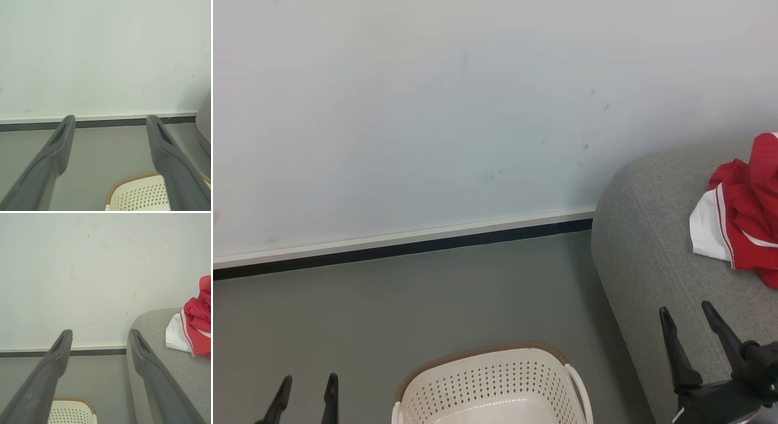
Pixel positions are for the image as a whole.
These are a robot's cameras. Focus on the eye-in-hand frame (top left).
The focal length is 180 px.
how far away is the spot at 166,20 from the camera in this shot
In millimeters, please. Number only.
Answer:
609
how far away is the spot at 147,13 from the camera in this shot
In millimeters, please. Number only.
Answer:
590
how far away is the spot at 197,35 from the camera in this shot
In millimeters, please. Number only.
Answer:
652
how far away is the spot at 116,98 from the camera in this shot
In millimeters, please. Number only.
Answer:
744
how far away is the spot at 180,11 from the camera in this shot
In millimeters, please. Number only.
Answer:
600
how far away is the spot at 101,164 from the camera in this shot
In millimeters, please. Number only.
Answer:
651
